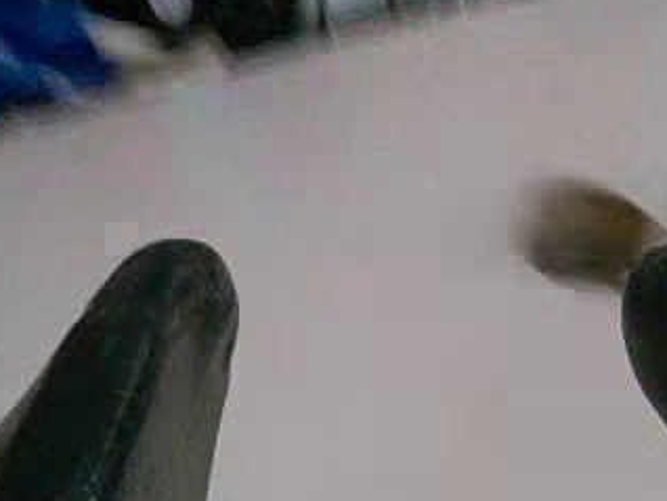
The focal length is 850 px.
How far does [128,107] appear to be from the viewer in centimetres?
89.9

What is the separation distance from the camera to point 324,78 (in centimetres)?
82.6

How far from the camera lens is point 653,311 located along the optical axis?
0.096m

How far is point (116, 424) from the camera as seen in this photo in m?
0.066

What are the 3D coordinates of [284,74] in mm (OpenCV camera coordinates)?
(-50, -182, 874)

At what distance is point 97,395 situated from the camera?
0.069 meters

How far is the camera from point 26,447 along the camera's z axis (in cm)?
6.5

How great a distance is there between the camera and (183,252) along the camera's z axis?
96 mm

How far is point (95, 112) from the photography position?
0.910m

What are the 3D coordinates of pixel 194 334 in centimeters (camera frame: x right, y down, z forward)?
(-1.4, 0.8, 8.7)

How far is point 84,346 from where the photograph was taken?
76mm
